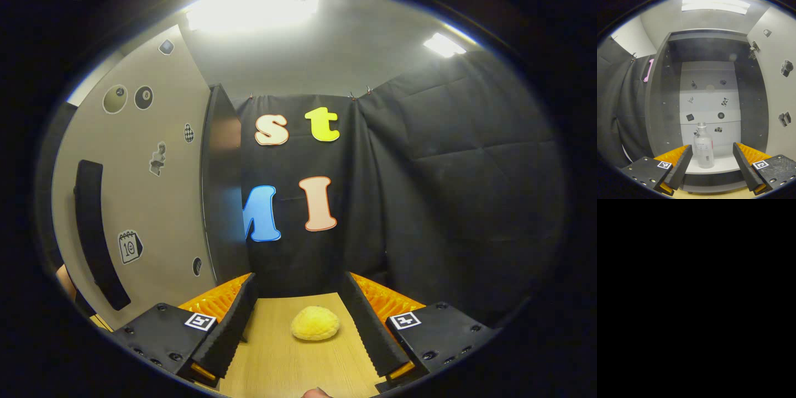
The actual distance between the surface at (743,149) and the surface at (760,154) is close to 31 mm.
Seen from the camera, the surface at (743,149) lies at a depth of 99 mm.
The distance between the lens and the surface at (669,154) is 97 mm.
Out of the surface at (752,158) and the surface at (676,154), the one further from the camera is the surface at (676,154).
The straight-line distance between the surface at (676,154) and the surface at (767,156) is 124 mm.
